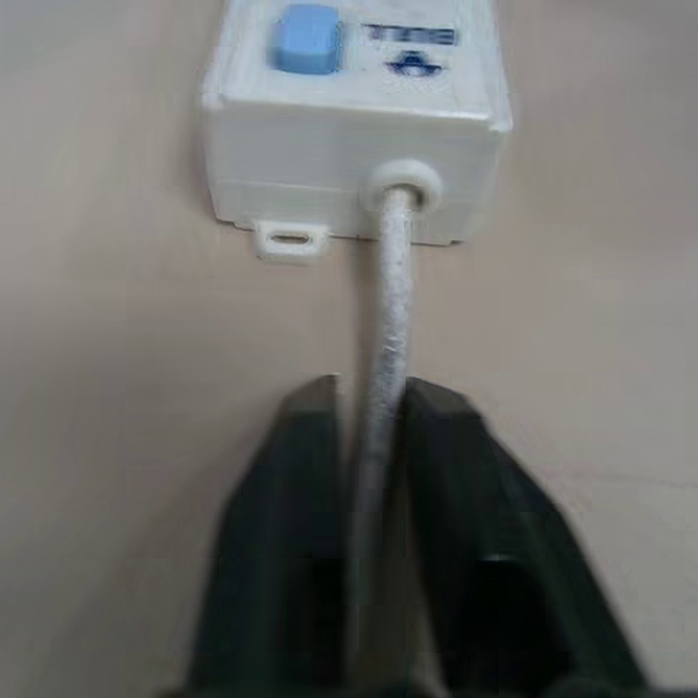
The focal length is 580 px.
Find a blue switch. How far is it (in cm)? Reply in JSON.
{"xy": [306, 37], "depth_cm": 10.8}
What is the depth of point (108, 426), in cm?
10.5
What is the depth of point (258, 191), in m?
0.120
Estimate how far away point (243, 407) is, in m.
0.107
